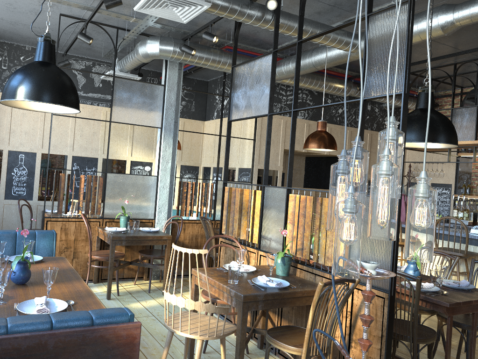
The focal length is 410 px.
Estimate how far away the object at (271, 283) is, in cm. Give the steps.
Endpoints: (252, 278), (289, 285)
Actual size ≈ 27.4 cm
Size in the image = sqrt((289 - 252)^2 + (285 - 278)^2) = 38 px
Distance from the camera = focal length * actual size / size in the image = 410 * 27.4 / 38 = 295.6 cm
